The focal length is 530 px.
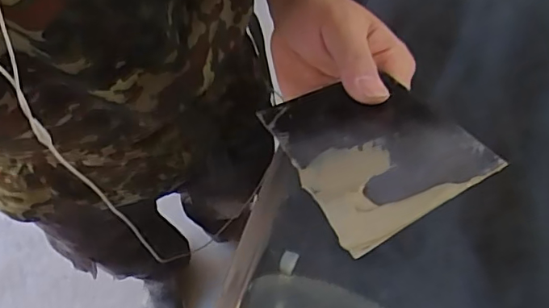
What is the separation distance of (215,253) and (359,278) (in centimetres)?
93.5

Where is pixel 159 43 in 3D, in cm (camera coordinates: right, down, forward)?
(-8.2, -7.8, 37.6)

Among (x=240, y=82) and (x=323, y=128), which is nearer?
(x=323, y=128)

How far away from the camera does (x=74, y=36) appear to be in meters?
0.332

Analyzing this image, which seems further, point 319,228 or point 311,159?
point 319,228

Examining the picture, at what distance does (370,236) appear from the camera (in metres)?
0.221

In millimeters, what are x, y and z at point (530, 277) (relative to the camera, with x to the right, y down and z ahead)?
(168, 81, 349)

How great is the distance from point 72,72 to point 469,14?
0.323 meters

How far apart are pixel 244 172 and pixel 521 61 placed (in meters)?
0.427

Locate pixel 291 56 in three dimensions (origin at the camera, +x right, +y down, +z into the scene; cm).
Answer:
(1.2, -6.4, 35.2)

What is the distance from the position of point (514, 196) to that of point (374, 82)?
0.162 metres

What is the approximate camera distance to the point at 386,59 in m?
0.307

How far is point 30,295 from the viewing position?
4.288 ft

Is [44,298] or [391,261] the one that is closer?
[391,261]

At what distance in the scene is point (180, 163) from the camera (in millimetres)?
617

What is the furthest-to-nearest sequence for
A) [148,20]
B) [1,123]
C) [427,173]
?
[1,123], [148,20], [427,173]

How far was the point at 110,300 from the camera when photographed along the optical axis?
1309mm

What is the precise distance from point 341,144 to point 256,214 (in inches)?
6.05

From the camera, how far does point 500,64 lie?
0.424m

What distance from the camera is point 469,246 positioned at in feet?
1.195

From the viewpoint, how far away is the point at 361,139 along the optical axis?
0.881 feet

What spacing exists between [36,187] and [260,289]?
0.338m

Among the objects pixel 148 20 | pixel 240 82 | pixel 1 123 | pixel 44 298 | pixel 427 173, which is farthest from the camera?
pixel 44 298
